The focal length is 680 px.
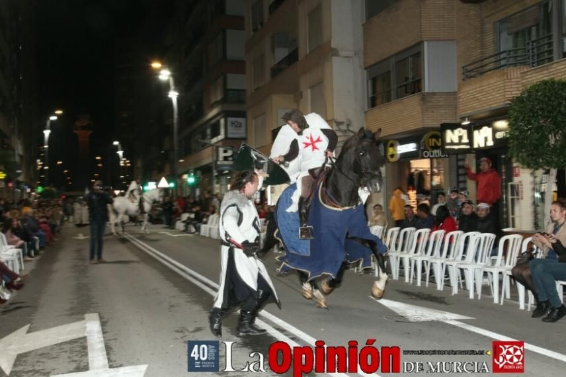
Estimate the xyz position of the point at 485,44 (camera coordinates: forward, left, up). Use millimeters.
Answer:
(19472, -5829, 4151)

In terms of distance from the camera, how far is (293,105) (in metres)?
33.5

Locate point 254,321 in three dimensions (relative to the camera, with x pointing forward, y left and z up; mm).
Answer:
(7904, 328, -1547)

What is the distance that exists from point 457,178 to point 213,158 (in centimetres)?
1787

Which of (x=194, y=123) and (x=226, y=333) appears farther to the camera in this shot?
(x=194, y=123)

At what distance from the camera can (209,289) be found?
11611mm

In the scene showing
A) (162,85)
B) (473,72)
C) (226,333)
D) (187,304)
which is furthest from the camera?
(162,85)

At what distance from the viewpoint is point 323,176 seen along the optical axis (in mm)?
9511

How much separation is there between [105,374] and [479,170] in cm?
1568

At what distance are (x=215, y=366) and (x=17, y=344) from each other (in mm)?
2708

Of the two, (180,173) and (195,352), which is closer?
(195,352)

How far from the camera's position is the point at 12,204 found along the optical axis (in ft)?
101

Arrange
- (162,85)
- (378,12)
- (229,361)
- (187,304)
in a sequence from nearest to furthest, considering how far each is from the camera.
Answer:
(229,361)
(187,304)
(378,12)
(162,85)

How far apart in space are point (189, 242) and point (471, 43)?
461 inches

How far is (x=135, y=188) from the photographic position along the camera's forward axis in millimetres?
29984

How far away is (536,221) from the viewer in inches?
688

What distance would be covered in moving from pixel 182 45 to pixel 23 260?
46.1 m

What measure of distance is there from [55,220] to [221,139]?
642 inches

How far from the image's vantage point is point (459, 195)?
13.8 m

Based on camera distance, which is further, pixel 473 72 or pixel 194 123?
pixel 194 123

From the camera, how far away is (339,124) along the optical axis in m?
24.9

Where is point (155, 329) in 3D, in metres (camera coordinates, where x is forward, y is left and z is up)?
(8.12, 1.53, -1.69)

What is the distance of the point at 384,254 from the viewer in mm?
9777
